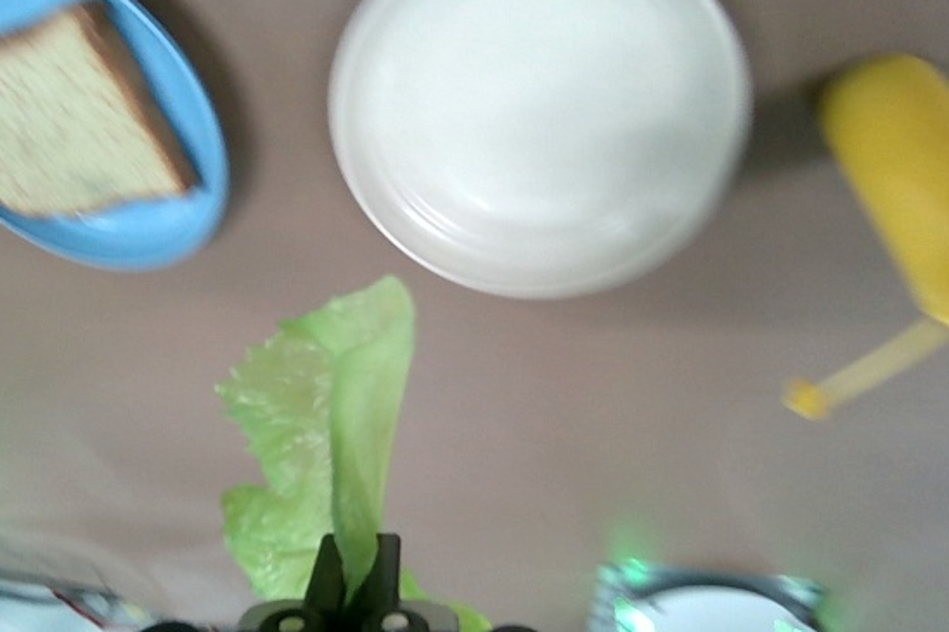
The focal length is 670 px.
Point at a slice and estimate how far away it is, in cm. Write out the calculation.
Position in the image: (44, 111)
Edge pixels: (2, 36), (95, 210)
Span in the image = √((95 - 2)² + (210 - 36)²) = 197 px
Physical span ≈ 10.7 cm
Distance = focal length × physical span / span in the image = 670 × 10.7 / 197 = 36.4 cm
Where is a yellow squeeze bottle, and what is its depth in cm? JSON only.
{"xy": [890, 108], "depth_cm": 27.0}
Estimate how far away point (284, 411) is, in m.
0.169
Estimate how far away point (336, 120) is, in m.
0.356
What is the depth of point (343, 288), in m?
0.473
